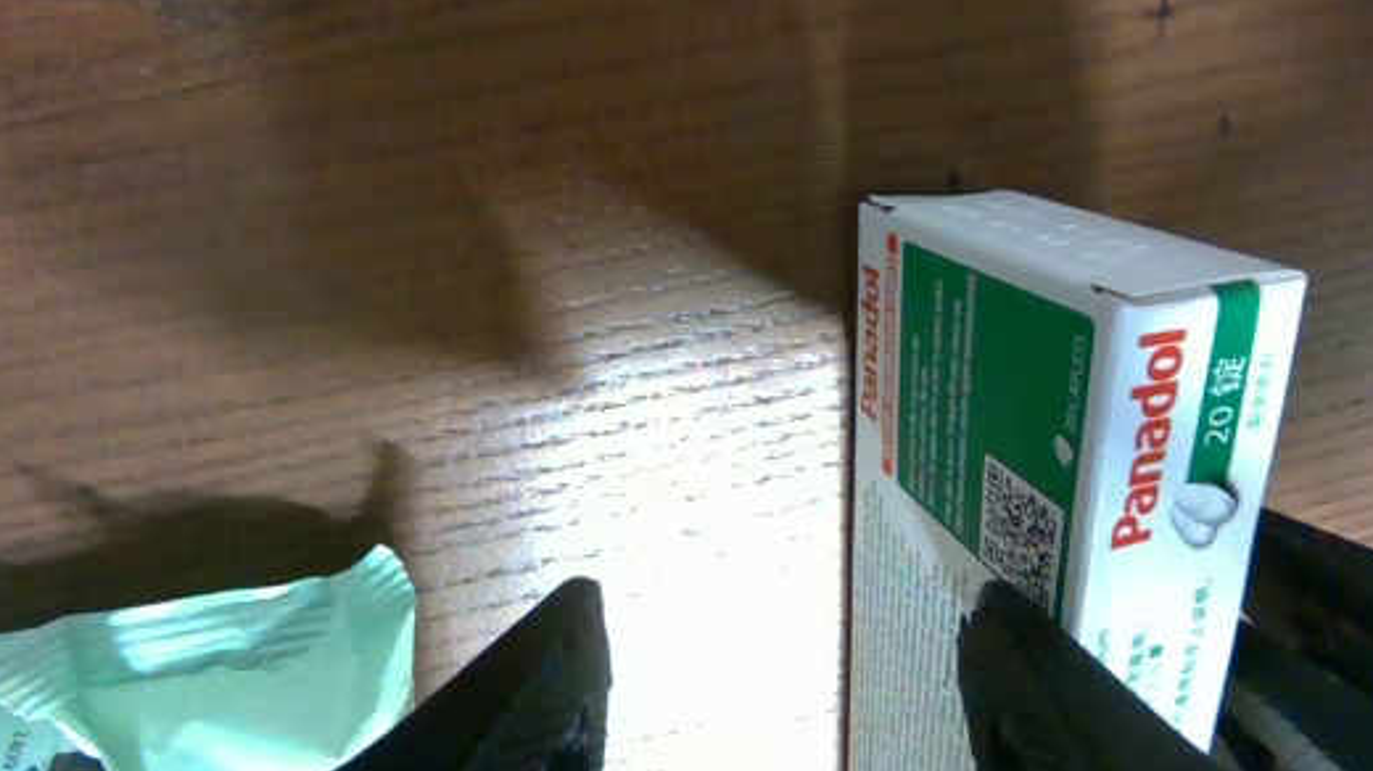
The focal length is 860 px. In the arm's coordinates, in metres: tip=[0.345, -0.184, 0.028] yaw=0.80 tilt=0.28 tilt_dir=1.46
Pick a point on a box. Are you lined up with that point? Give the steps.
Box: at (1075, 339)
Spot straight below the gripper: (718, 477)
Gap right in the image ≈ 0.026 m
Gap up in the image ≈ 0.035 m
Image right, in the arm's axes = (cos(yaw), sin(yaw)) = (cos(0.80), sin(0.80)) = (0.697, 0.717)
Image up, in the arm's axes = (-sin(yaw), cos(yaw)) = (-0.717, 0.697)
Move = gap right × image right + gap up × image up = 0.026 × (0.697, 0.717) + 0.035 × (-0.717, 0.697) = (-0.007, 0.043) m
New position = tip + move = (0.345, -0.184) + (-0.007, 0.043) = (0.338, -0.141) m
Length of the move = √((-0.007)² + 0.043²) = 0.044 m
Lined up (within 0.02 m)? 0.044 ≥ 0.02, so no
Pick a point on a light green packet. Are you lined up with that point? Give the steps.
Light green packet: at (225, 690)
Spot straight below the gripper: (718, 477)
Gap right in the image ≈ -0.065 m
Gap up in the image ≈ -0.015 m
Image right, in the arm's axes = (cos(yaw), sin(yaw)) = (cos(0.80), sin(0.80)) = (0.697, 0.717)
Image up, in the arm's axes = (-sin(yaw), cos(yaw)) = (-0.717, 0.697)
Move = gap right × image right + gap up × image up = -0.065 × (0.697, 0.717) + (-0.015) × (-0.717, 0.697) = (-0.035, -0.057) m
New position = tip + move = (0.345, -0.184) + (-0.035, -0.057) = (0.310, -0.241) m
Length of the move = √((-0.035)² + (-0.057)²) = 0.067 m
Lined up (within 0.02 m)? 0.067 ≥ 0.02, so no
